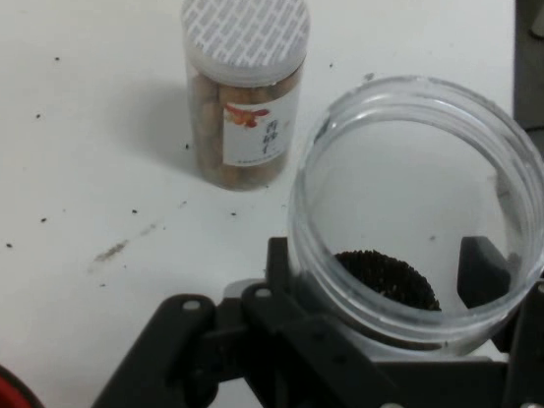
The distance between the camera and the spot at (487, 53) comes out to 0.455m.
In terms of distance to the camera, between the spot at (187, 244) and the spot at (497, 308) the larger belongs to the spot at (187, 244).
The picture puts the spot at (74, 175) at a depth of 0.383m.
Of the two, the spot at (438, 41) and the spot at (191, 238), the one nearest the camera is the spot at (191, 238).
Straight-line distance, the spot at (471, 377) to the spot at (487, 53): 0.393m.
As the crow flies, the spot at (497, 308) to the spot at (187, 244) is 0.249m.
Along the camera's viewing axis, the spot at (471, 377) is 0.114m out.
